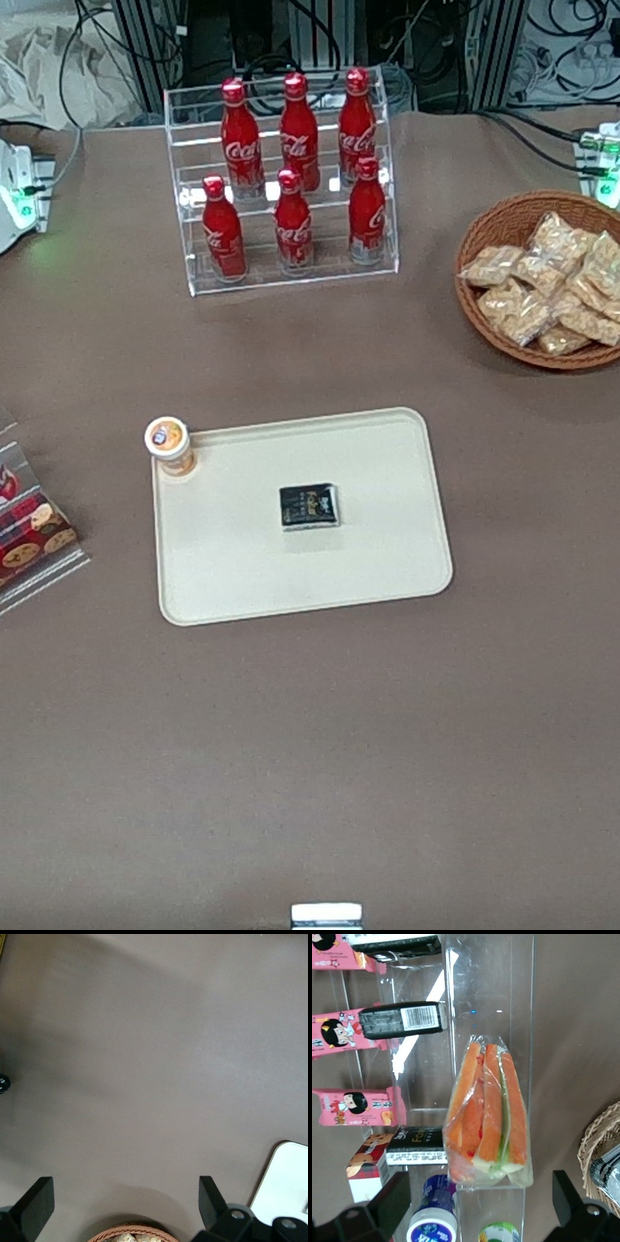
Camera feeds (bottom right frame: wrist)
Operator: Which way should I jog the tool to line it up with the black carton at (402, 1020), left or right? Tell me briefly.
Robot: Easy: left.
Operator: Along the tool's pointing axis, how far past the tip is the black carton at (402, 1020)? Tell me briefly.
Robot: About 8.4 centimetres.
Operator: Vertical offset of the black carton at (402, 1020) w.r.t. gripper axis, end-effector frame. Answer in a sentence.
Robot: Moving 10.6 centimetres up aligns it.
